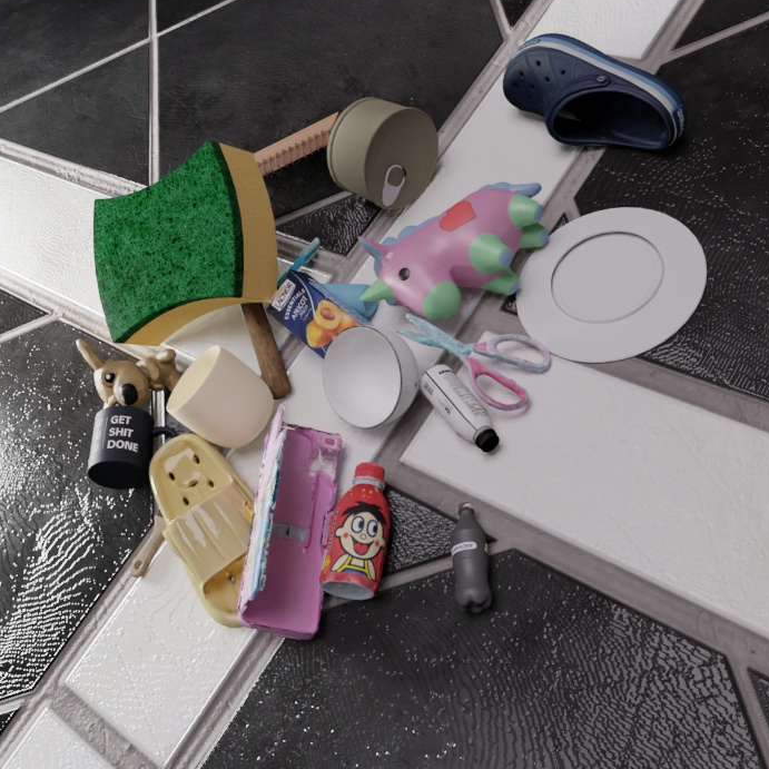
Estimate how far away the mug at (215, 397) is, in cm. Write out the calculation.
Edge pixels: (183, 372), (263, 431)
Real size ≈ 11.6 cm
Apparent size = sqrt((263 - 183)^2 + (431 - 372)^2) = 99 px
Focal length ≈ 1020 px
Depth = focal length * real size / apparent size = 1020 * 11.6 / 99 = 119.5 cm
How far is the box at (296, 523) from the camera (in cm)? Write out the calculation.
Edge pixels: (308, 428), (277, 635)
Real size ≈ 21.5 cm
Apparent size = sqrt((308 - 277)^2 + (635 - 428)^2) = 209 px
Depth = focal length * real size / apparent size = 1020 * 21.5 / 209 = 104.9 cm
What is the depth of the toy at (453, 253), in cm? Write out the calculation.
Edge pixels: (361, 298), (544, 227)
Real size ≈ 22.6 cm
Apparent size = sqrt((544 - 361)^2 + (298 - 227)^2) = 196 px
Depth = focal length * real size / apparent size = 1020 * 22.6 / 196 = 117.6 cm
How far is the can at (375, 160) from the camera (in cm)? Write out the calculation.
Edge pixels: (325, 153), (439, 153)
Real size ≈ 14.4 cm
Apparent size = 439 - 325 = 114 px
Depth = focal length * real size / apparent size = 1020 * 14.4 / 114 = 128.8 cm
